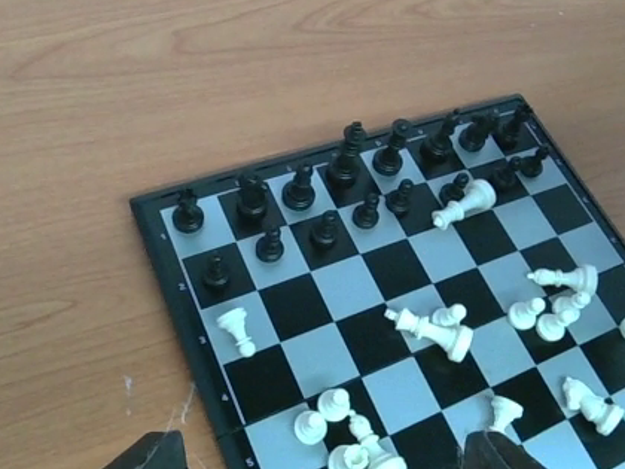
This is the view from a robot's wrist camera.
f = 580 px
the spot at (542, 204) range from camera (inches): 14.6
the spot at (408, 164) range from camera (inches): 14.6
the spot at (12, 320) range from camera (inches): 11.9
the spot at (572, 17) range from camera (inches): 19.6
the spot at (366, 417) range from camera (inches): 11.3
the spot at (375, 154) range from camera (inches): 14.3
